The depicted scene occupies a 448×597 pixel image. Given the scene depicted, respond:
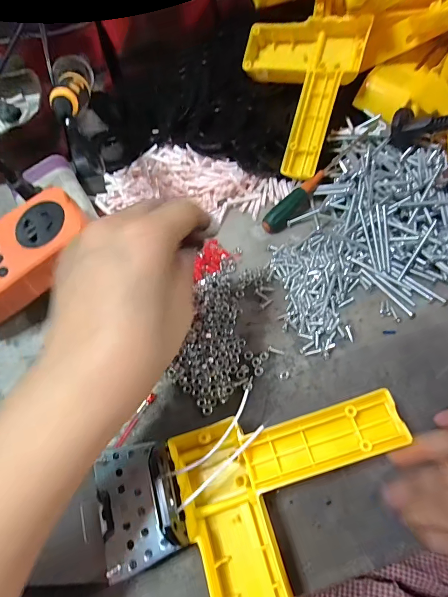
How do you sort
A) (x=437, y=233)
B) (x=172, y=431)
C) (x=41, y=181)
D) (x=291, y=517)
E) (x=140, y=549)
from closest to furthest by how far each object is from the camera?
(x=140, y=549)
(x=291, y=517)
(x=172, y=431)
(x=437, y=233)
(x=41, y=181)

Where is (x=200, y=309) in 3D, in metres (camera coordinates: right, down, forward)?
(-0.019, 0.009, 0.289)

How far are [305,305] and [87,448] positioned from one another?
19.8 cm

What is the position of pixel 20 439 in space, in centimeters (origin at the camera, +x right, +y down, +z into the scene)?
(-8.1, 5.6, 14.0)

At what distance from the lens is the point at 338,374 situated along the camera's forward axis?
0.889 feet

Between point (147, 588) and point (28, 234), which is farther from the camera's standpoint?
point (28, 234)

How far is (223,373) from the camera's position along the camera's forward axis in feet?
0.89

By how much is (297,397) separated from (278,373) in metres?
0.02

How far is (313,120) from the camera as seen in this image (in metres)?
0.34

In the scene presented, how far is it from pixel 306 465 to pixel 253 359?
0.280 feet

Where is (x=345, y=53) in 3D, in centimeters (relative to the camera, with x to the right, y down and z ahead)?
(11.5, -23.1, 33.3)

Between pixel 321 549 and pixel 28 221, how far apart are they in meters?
0.31

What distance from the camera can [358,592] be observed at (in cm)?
33.7

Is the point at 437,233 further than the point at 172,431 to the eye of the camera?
Yes

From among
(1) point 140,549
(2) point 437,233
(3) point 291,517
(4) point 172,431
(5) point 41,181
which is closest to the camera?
(1) point 140,549

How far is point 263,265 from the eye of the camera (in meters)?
0.32

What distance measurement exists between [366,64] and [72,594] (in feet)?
1.60

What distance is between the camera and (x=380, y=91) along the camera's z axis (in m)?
0.34

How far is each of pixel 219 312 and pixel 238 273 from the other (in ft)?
0.14

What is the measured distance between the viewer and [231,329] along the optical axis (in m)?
0.29

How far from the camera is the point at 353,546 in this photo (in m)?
0.22

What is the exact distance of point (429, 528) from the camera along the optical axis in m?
0.17
